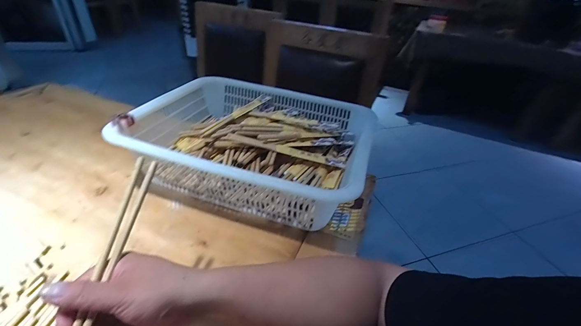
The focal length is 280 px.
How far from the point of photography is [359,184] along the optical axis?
1.318 ft

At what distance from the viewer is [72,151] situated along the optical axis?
0.621m

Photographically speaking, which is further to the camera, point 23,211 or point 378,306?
point 23,211

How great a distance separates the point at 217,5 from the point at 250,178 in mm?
1157

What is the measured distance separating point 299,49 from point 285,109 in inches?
17.70

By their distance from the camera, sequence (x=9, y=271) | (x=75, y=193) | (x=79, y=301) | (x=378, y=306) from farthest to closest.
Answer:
(x=75, y=193) > (x=9, y=271) > (x=378, y=306) > (x=79, y=301)

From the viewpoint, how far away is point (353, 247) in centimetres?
47.0

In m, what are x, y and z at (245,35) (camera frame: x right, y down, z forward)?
(-0.207, -0.593, 1.292)

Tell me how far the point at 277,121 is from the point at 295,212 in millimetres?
247

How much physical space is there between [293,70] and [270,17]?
0.836 feet

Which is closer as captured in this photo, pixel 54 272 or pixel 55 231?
pixel 54 272

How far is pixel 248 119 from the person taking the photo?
0.615m

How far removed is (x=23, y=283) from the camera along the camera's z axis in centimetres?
36.9

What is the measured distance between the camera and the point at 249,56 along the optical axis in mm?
1360

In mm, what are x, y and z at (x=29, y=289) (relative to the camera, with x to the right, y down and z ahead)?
(-340, 165, 364)

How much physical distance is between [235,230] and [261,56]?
1054 mm

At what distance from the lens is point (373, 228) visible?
178.0cm

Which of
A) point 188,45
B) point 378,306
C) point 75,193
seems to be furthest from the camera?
point 188,45

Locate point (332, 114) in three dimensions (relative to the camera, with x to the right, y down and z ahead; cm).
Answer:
(10.2, -11.9, 67.7)

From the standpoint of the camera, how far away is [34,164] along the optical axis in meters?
0.576

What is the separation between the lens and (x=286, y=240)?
46.4cm

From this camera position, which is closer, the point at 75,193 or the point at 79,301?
the point at 79,301

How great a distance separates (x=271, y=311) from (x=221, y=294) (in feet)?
0.188
